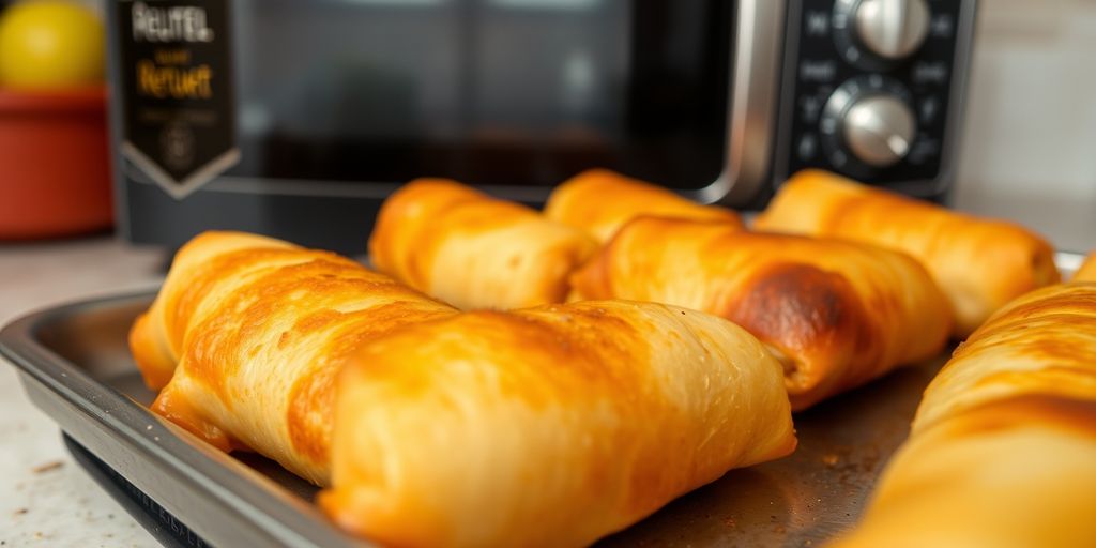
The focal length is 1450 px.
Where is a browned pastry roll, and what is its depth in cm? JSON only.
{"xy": [782, 295], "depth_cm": 48.8}
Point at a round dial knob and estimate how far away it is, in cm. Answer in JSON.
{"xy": [879, 130], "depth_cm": 67.6}
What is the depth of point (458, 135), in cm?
70.6
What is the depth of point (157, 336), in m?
0.51
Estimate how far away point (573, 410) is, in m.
0.39
